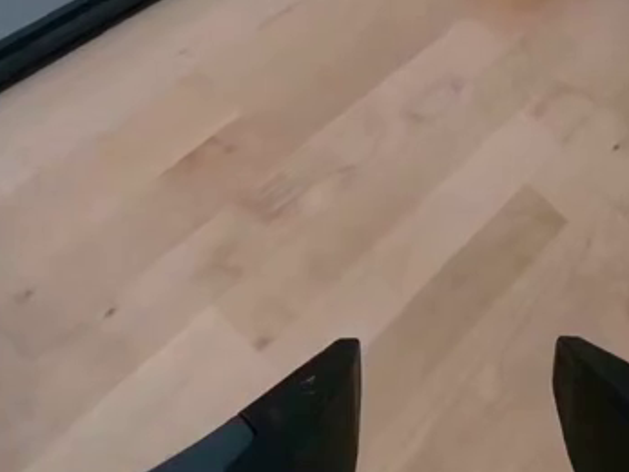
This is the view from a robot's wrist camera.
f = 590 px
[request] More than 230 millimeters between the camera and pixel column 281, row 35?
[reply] yes
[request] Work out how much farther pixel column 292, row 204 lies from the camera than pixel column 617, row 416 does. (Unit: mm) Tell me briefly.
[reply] 363 millimeters, approximately.
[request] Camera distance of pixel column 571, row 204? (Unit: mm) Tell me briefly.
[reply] Close to 464 millimeters.
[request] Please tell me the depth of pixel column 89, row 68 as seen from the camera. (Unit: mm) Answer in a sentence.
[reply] It's 452 millimeters away.
